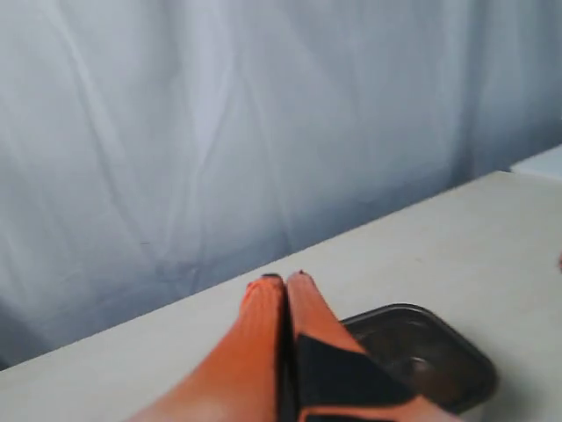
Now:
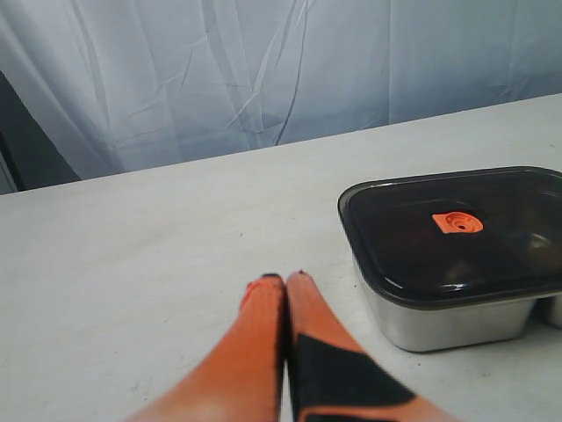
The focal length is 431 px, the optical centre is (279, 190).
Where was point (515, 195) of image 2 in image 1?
[387, 327]
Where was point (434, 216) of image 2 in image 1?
hidden
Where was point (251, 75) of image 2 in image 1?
[162, 231]
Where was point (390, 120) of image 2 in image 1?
[291, 248]
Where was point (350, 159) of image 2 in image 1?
hidden
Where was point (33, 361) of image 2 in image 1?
out of view
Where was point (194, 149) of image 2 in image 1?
[114, 307]
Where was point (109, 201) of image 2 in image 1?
[36, 392]
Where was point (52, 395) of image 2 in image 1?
out of view
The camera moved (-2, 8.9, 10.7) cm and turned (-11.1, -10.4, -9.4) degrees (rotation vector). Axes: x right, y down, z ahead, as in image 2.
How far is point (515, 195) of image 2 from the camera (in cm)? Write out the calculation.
Match in image 1: (387, 327)
Lens distortion: small
Without the rotation = (387, 327) rotated by (11.1, 10.4, 9.4) degrees = (450, 267)
Parallax in y = 267 − 195 = 72 px
Pixels from centre = 267 − 190 = 77 px
Depth = (focal length × move down − pixels from centre × move ahead) / parallax = (431 × 8.9 − 77 × 10.7) / 72 = (3835.9 − 823.9) / 72 = 3012 / 72 = 41.8 cm
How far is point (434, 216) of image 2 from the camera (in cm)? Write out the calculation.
Match in image 1: hidden, so can't triangulate
Depth ≈ 41.0 cm
